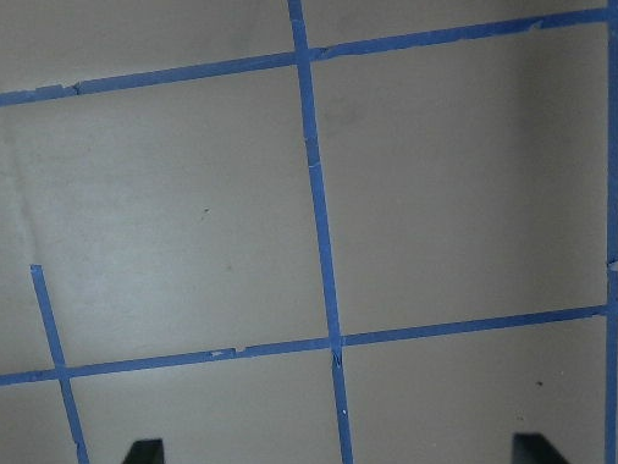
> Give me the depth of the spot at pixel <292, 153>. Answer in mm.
About 458 mm.
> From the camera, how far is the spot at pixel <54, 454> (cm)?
52.0 cm or so.
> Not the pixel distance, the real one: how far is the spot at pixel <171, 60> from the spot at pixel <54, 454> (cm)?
I get 37.7 cm.
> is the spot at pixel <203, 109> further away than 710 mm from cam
no
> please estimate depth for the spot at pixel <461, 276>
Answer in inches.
19.2 in or so.
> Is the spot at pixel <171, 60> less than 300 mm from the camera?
no
